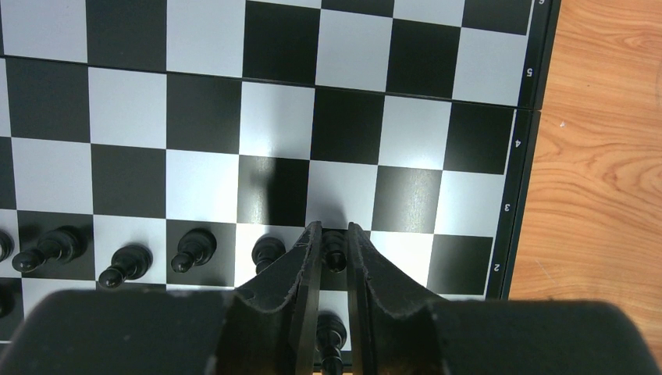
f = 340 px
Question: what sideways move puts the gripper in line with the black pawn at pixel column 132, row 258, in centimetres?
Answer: Around 8.9cm left.

